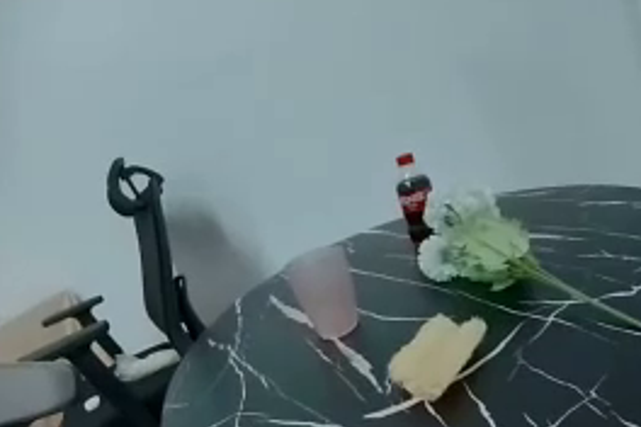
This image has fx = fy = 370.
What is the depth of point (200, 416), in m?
0.38
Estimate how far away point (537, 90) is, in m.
0.78
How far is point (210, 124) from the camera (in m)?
1.19
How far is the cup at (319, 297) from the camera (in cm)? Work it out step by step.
Real size: about 7.3 cm
Edges: (300, 307), (354, 280)
Apparent size = sqrt((354 - 300)^2 + (307 - 280)^2) = 60 px
Distance from the camera = focal length * real size / apparent size = 370 * 7.3 / 60 = 45.0 cm
